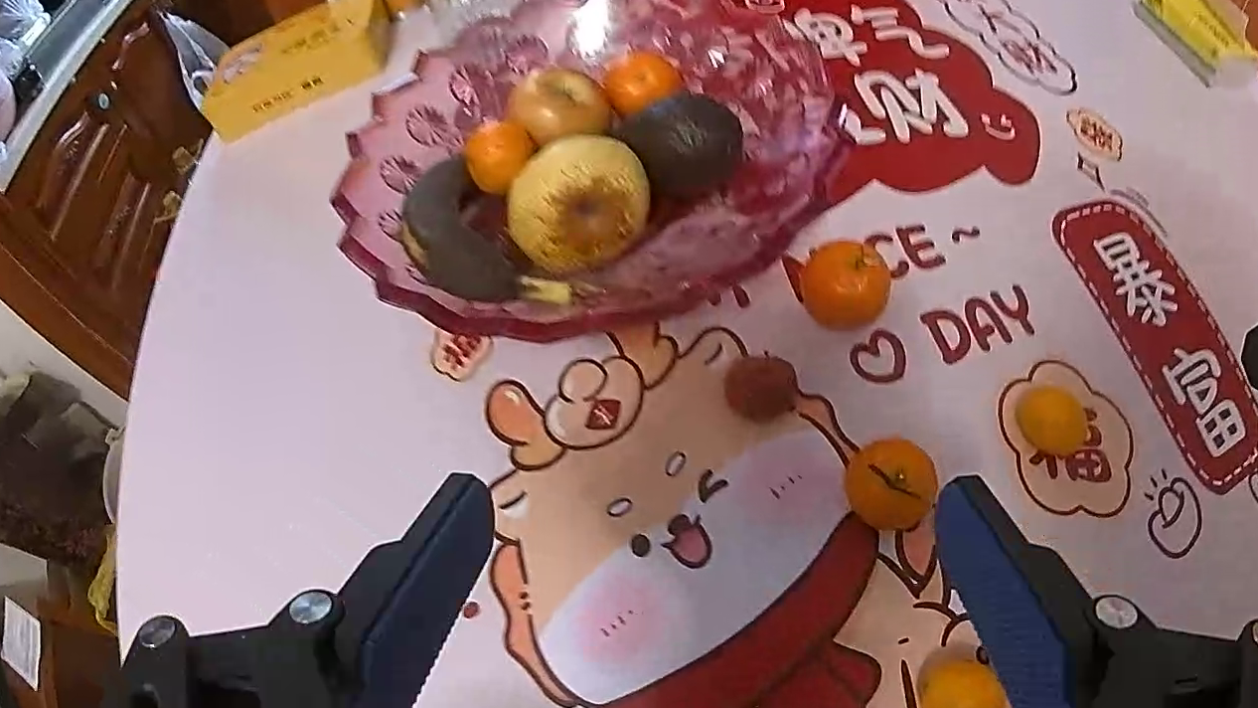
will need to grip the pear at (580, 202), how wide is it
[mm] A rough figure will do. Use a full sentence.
The physical width of the pear at (580, 202) comes out to 72 millimeters.

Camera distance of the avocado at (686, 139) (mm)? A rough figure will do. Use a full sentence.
The z-distance from the camera to the avocado at (686, 139) is 306 millimeters.

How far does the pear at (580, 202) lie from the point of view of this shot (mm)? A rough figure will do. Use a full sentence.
In this image, the depth of the pear at (580, 202) is roughly 277 millimeters.

